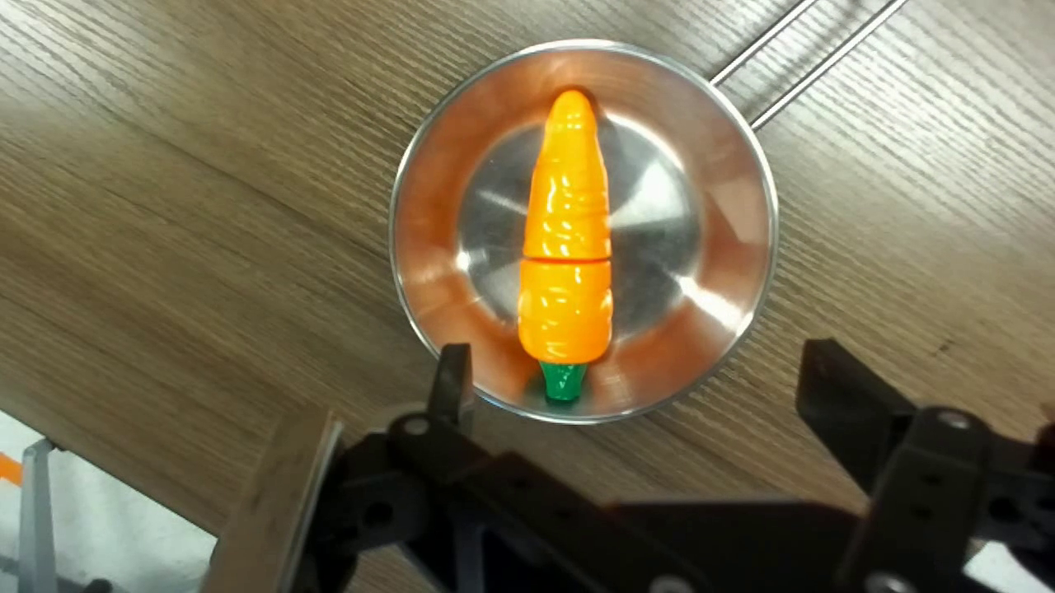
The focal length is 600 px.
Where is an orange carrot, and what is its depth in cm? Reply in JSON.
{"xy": [567, 221], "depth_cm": 19.9}
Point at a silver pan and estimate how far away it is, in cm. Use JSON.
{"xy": [660, 202], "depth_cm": 22.8}
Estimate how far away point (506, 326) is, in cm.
23.8
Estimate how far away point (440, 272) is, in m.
0.231
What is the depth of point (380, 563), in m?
0.266
